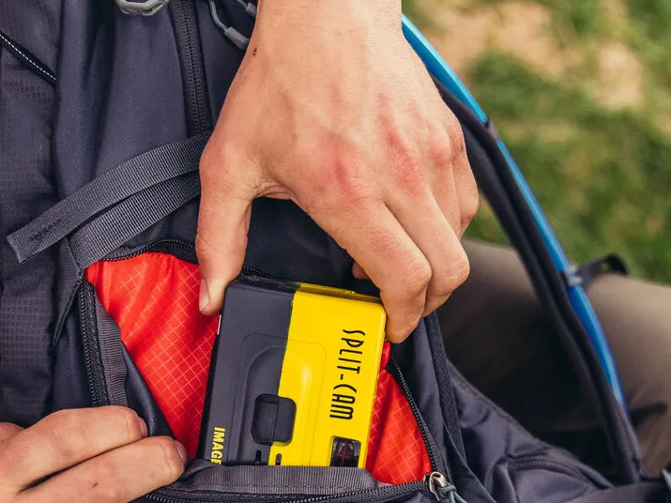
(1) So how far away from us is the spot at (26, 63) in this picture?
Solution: ~49.3 cm.
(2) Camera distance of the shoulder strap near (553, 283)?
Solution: ~57.5 cm.
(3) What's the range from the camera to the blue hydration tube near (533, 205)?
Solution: ~56.9 cm.
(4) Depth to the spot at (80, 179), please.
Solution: ~49.1 cm.
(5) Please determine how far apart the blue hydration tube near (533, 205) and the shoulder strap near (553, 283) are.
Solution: ~3.5 cm.
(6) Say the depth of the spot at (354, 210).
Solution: ~47.9 cm.
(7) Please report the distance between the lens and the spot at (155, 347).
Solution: ~49.9 cm.
